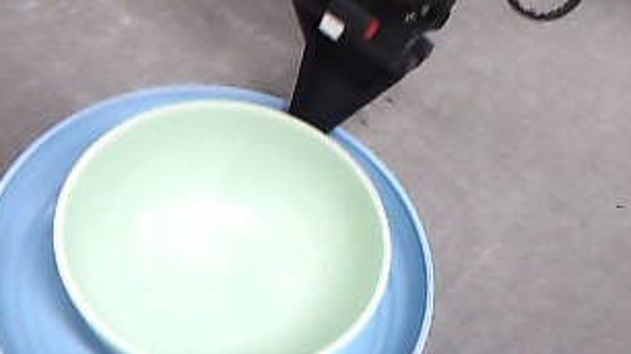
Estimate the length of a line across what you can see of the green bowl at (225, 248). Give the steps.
Real span ~ 15.3 cm
Opposite edges: (54, 243), (390, 243)
Span in pixels = 390 - 54 = 336 px
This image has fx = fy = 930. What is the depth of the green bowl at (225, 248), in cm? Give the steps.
Depth = focal length * real span / span in pixels = 930 * 15.3 / 336 = 42.3 cm
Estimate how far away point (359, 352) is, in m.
0.45
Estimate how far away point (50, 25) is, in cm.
57.0
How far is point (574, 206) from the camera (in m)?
0.53
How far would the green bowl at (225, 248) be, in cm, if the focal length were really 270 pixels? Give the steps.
Depth = focal length * real span / span in pixels = 270 * 15.3 / 336 = 12.3 cm
